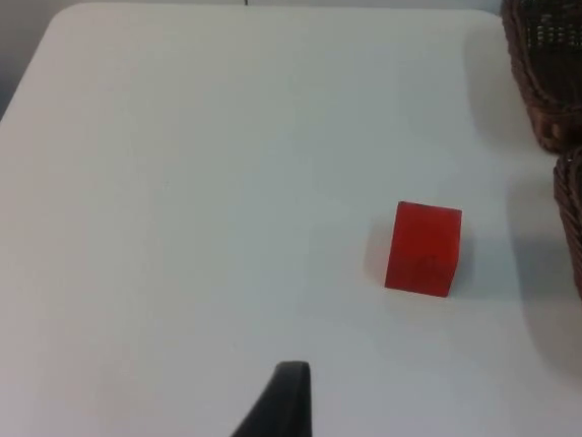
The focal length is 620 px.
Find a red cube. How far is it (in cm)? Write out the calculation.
Location: (425, 246)
Opposite edges: (418, 292), (432, 206)
Size in the image = √((432 − 418)² + (292 − 206)²) = 87 px
True size ≈ 6.6 cm
Depth = focal length × true size / size in the image = 620 × 6.6 / 87 = 47.0 cm
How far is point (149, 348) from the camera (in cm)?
44.6
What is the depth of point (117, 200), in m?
0.530
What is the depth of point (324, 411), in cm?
42.0
